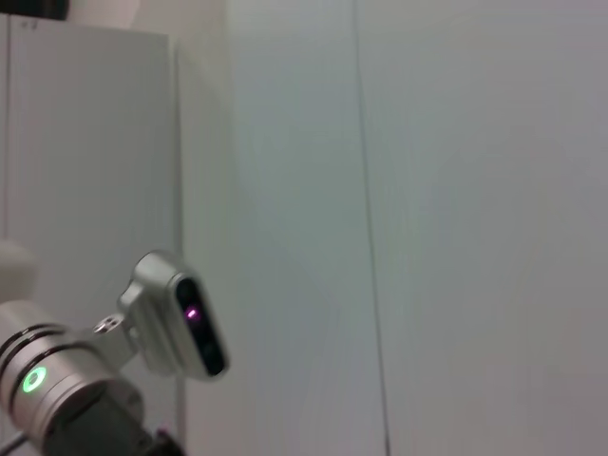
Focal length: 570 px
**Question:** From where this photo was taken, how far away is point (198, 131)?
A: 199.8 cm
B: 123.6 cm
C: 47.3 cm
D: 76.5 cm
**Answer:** B

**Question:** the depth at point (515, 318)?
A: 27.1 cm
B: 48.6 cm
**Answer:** B

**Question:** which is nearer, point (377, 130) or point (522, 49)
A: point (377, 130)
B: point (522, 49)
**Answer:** B

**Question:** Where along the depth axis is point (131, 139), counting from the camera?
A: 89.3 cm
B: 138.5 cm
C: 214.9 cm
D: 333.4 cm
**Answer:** B

